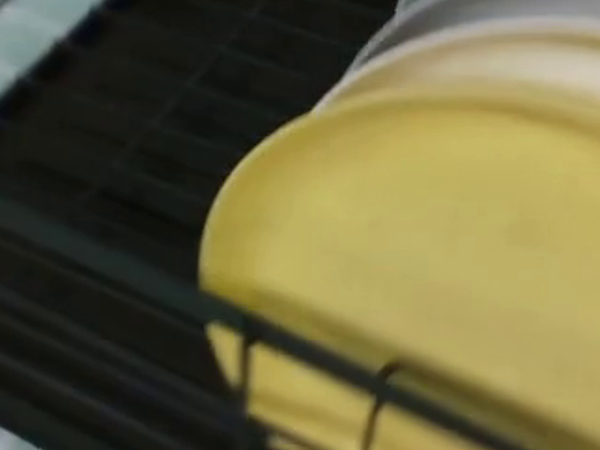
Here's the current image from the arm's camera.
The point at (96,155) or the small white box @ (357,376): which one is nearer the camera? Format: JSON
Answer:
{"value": null}
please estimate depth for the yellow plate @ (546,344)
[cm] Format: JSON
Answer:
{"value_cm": 30.9}
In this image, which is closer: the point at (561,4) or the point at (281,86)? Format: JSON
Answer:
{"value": "point at (561,4)"}
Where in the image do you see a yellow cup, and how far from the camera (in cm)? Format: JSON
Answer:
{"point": null, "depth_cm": null}
